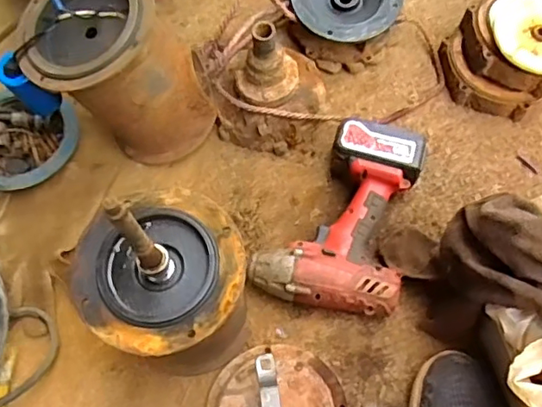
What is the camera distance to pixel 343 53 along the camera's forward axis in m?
0.778

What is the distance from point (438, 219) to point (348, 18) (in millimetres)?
292

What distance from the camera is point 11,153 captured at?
0.728 meters

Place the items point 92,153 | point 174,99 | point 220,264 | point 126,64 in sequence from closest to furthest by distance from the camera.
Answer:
point 220,264 < point 126,64 < point 174,99 < point 92,153

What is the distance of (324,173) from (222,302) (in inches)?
12.09

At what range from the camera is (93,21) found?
58.5 centimetres

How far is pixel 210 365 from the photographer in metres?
0.636

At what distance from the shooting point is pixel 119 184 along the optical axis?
72.3cm

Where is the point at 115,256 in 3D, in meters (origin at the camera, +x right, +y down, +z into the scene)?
(-0.137, 0.047, 0.492)

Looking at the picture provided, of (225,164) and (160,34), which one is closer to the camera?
(160,34)

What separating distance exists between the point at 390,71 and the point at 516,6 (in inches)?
6.94

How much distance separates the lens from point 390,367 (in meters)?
0.635

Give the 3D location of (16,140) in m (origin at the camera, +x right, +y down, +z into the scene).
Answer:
(-0.332, -0.083, 0.731)

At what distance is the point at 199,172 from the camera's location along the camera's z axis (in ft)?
2.396

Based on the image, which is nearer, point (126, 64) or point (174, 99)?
point (126, 64)

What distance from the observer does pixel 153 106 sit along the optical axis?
0.629m

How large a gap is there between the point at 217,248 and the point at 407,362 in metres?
0.285

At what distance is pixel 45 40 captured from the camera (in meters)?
0.592

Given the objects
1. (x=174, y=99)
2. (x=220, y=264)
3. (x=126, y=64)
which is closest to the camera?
(x=220, y=264)

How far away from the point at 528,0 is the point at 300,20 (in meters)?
0.296

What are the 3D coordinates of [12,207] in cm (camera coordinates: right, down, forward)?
(-32.8, 0.5, 71.0)

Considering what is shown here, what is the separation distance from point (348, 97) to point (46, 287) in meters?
0.461

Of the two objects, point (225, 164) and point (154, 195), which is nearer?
point (154, 195)
